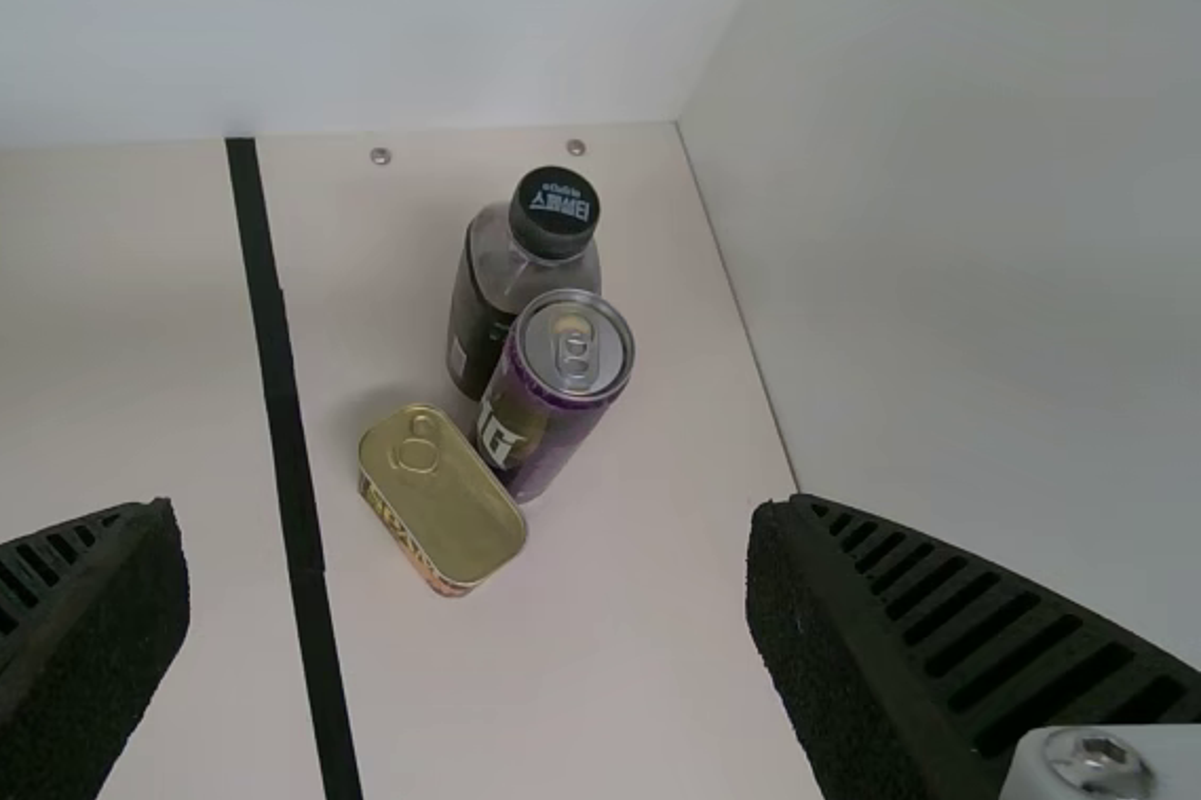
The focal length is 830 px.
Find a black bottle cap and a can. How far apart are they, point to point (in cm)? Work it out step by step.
Black bottle cap: at (556, 205), depth: about 37.1 cm
Can: at (564, 364), depth: about 36.0 cm
Gap in the image plane: about 7.2 cm
Depth gap = 37.1 - 36.0 = 1.1 cm
Straight-line distance = sqrt(gap in the image plane^2 + depth gap^2) = sqrt(7.2^2 + 1.1^2) = 7.3 cm
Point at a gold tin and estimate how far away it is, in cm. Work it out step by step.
Pixel: (429, 488)
Edge pixels: (381, 423), (493, 571)
Apparent span = sqrt((493 - 381)^2 + (571 - 423)^2) = 186 px
Physical span: about 9.9 cm
Distance from the camera = focal length * physical span / apparent span = 830 * 9.9 / 186 = 44.2 cm
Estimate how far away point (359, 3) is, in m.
0.465
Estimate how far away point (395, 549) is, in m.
0.469
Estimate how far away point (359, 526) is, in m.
0.469
